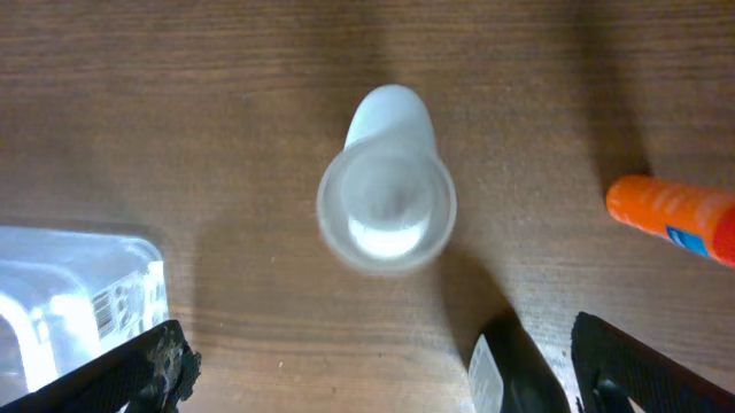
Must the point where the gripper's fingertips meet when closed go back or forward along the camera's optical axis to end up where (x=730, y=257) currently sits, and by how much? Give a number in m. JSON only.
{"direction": "forward", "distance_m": 0.041}

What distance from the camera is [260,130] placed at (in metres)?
0.218

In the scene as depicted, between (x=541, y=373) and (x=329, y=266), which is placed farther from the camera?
(x=329, y=266)

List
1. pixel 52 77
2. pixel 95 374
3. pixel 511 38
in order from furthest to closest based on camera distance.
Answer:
pixel 52 77, pixel 511 38, pixel 95 374

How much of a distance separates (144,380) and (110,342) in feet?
0.471

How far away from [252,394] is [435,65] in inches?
9.57

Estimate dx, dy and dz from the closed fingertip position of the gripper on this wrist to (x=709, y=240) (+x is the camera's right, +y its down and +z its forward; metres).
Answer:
(0.132, -0.021, 0.046)

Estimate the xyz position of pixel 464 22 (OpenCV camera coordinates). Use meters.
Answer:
(0.053, -0.097, 0.197)

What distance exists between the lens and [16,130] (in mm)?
233

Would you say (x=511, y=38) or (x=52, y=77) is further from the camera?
(x=52, y=77)

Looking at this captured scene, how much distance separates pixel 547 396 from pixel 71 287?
0.220 meters

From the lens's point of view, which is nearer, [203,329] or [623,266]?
[623,266]

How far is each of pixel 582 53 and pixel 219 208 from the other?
223mm

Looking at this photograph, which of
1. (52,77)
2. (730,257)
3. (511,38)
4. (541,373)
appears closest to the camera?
(730,257)

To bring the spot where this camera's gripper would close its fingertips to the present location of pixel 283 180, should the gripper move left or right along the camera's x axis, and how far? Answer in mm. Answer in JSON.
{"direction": "left", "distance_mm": 48}

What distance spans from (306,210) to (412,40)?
4.47 inches

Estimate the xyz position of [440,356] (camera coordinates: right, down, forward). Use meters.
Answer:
(0.049, 0.096, 0.237)

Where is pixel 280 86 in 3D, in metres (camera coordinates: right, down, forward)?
(-0.047, -0.068, 0.212)

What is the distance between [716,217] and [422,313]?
5.83 inches

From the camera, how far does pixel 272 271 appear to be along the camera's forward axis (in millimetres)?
236

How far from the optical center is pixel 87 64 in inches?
8.68

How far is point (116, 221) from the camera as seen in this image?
0.239 metres

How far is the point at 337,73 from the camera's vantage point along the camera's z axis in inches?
8.19

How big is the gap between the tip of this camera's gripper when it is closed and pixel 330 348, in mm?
161

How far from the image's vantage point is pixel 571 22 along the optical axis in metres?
0.192

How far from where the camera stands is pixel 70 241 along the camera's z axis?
0.772 ft

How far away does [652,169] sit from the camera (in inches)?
7.97
